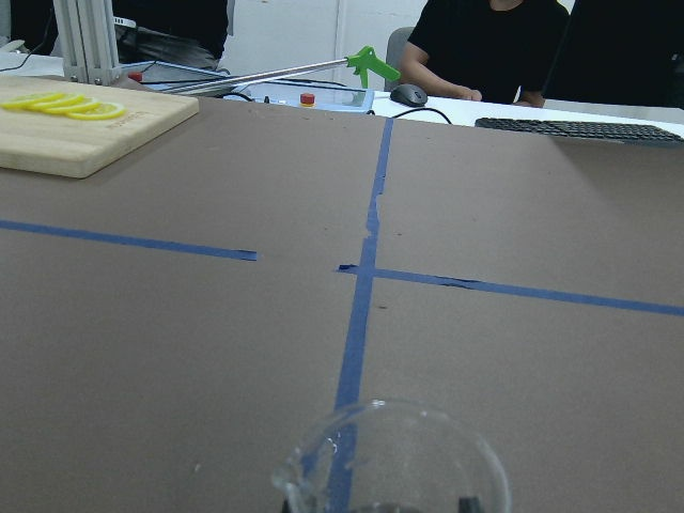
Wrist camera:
**Question:** What is the depth value of pixel (606,494)?
A. 19.1 centimeters B. 10.5 centimeters C. 5.8 centimeters
**Answer:** A. 19.1 centimeters

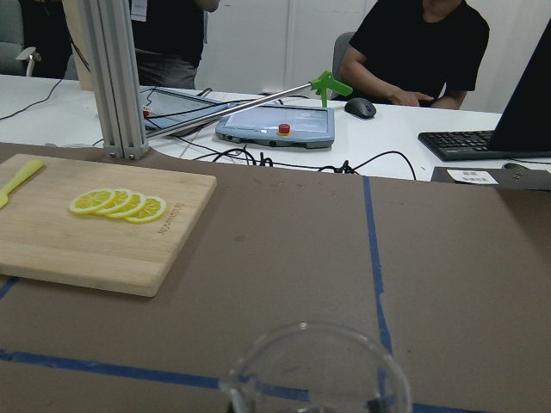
**Question:** What is the depth value of pixel (12,313)?
A. 21.4 centimeters B. 71.8 centimeters C. 131.6 centimeters D. 39.2 centimeters
**Answer:** D. 39.2 centimeters

